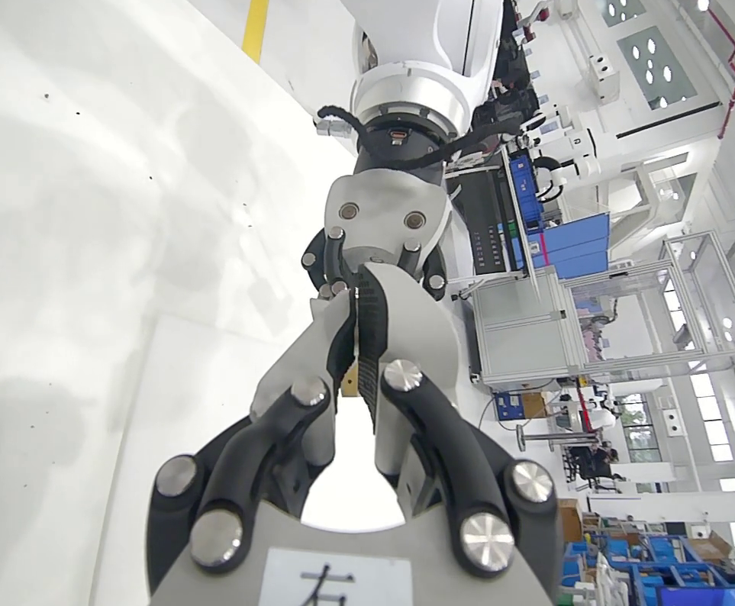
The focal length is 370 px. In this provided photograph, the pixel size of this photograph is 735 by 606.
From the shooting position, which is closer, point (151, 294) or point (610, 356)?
point (151, 294)

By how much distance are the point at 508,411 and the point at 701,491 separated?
13.392ft

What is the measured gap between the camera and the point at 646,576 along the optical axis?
421.0 cm

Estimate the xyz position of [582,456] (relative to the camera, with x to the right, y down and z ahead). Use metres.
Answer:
(3.720, 2.628, 6.342)

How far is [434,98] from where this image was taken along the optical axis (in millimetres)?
225

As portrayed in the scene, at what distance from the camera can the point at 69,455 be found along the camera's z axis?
0.197 metres

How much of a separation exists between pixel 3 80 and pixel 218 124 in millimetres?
184

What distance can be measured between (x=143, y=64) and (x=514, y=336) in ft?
10.942

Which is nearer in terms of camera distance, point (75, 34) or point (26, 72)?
point (26, 72)

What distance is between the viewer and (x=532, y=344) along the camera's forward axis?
313.9cm

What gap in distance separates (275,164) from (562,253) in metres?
7.907

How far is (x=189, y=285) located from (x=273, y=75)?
1.915m

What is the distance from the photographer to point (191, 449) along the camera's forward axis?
0.861ft

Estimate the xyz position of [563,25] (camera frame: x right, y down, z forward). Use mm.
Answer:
(3292, -4597, 5756)

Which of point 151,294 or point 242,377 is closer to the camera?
point 151,294

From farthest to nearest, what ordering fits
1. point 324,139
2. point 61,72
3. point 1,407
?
point 324,139 → point 61,72 → point 1,407

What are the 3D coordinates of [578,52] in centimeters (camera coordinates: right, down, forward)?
(347.2, -408.6, 571.8)

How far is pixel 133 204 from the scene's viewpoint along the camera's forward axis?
264 mm

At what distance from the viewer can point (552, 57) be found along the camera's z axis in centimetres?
588.3

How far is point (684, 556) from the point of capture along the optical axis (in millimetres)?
4658

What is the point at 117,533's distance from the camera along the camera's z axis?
0.208 metres

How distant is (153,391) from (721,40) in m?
7.183

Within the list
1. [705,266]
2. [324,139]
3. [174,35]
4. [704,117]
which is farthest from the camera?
[704,117]
